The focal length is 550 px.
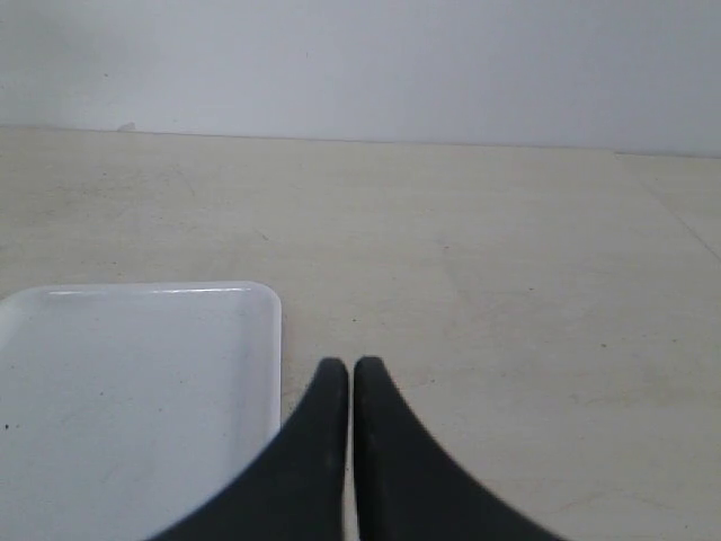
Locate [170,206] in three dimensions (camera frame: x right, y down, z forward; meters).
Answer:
(-0.172, -0.037, 0.509)

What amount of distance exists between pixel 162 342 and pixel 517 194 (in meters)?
0.37

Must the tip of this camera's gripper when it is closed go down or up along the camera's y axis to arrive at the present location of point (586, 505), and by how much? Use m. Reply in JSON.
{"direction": "down", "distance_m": 0.099}

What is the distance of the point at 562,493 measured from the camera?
0.29 meters

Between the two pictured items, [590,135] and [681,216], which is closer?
[681,216]

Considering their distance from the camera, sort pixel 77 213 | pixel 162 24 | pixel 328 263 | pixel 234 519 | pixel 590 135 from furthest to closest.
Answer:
1. pixel 590 135
2. pixel 162 24
3. pixel 77 213
4. pixel 328 263
5. pixel 234 519

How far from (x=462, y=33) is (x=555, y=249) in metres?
0.26

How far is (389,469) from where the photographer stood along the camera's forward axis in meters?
0.08

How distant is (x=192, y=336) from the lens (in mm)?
371

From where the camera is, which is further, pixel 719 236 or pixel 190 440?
pixel 719 236

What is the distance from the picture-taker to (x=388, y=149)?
0.64m

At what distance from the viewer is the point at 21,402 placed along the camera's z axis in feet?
1.05

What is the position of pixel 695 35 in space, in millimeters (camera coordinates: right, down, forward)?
(352, -222, 585)

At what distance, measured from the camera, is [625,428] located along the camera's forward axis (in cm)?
32.6

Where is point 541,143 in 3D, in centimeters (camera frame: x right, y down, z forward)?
(21.5, -12.3, 65.7)

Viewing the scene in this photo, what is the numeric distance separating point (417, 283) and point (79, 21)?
443mm

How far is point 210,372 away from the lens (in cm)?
34.5

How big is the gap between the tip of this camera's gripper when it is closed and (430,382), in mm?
238

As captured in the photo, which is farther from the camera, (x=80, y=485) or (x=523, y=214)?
(x=523, y=214)

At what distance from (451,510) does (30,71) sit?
26.96 inches

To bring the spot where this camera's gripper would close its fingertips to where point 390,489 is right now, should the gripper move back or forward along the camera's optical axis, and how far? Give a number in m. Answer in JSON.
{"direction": "back", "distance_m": 0.050}

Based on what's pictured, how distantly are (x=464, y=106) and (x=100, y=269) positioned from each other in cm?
41.5

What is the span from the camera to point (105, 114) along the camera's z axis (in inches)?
24.90

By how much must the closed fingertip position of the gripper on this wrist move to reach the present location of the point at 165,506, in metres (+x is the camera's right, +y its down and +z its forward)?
(-0.094, 0.094, 0.154)

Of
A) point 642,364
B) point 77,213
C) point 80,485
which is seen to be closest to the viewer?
point 80,485

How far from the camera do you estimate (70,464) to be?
29.0 cm

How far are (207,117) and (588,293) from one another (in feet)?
1.46
